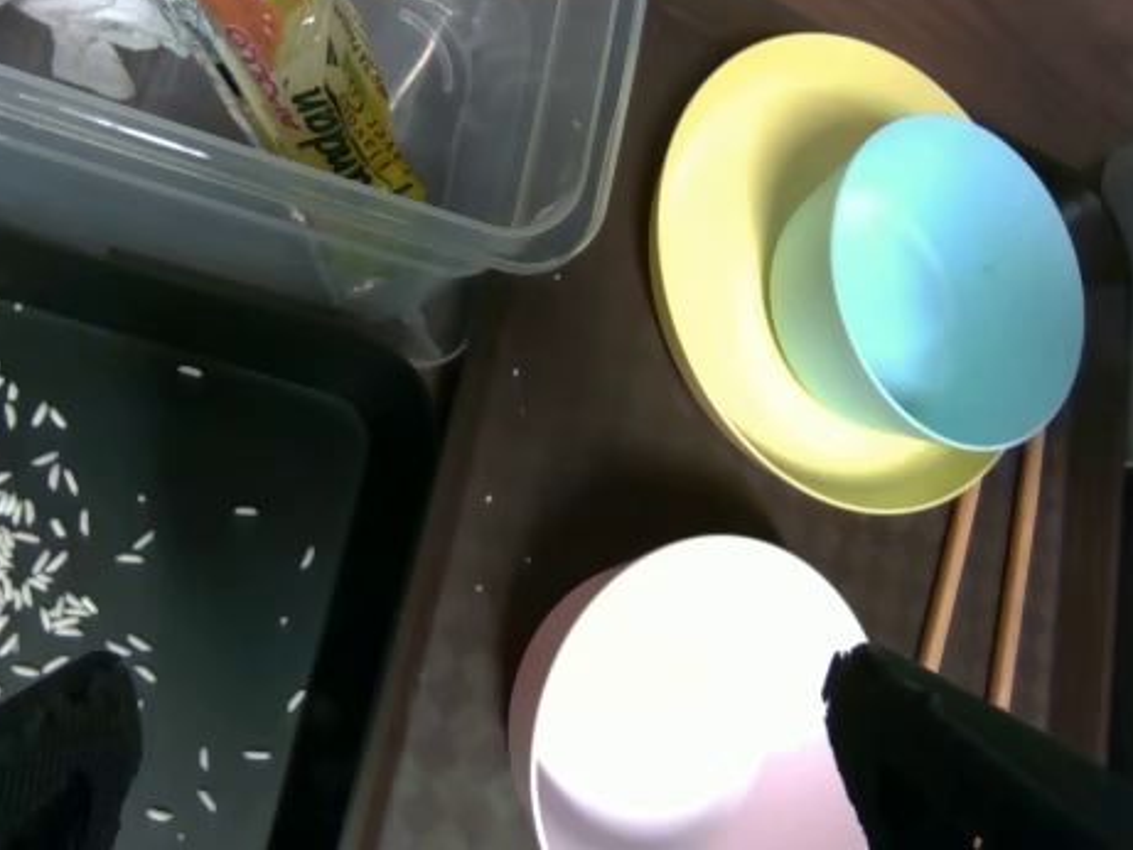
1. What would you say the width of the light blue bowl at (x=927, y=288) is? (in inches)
4.6 inches.
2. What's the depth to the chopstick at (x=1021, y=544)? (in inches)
12.9 inches.
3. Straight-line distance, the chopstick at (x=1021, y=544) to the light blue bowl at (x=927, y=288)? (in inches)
4.5 inches.
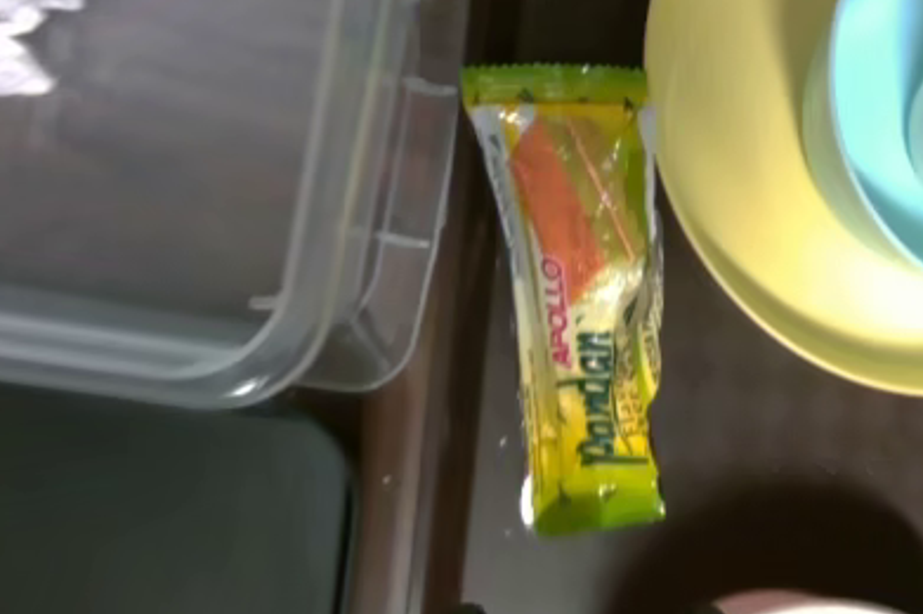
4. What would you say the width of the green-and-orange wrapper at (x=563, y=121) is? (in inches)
1.6 inches.
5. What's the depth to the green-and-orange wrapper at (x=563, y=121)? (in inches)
8.4 inches.
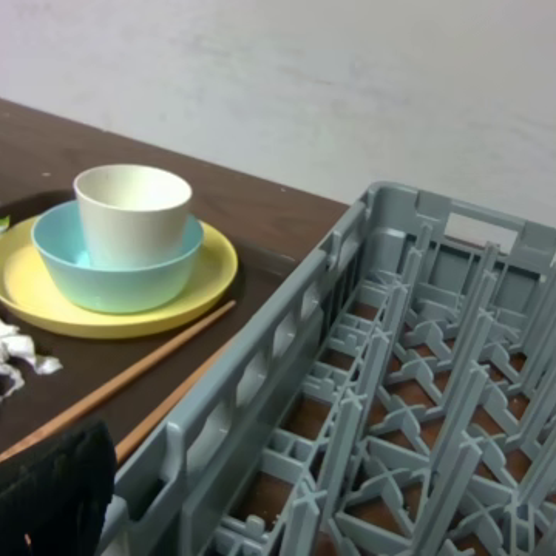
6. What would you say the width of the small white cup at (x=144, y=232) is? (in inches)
2.7 inches.
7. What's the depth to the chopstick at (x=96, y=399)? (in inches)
11.6 inches.
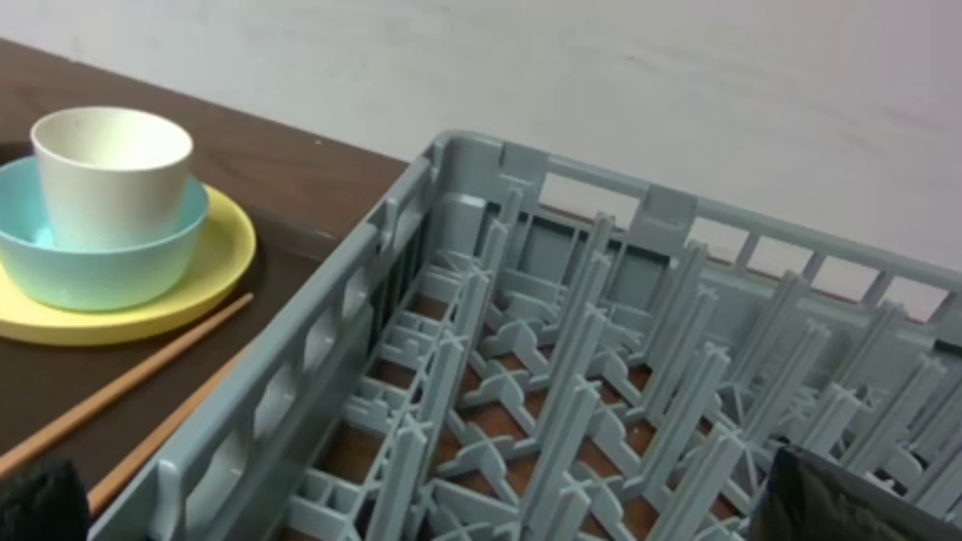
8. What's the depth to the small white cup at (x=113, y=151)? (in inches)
14.5 inches.
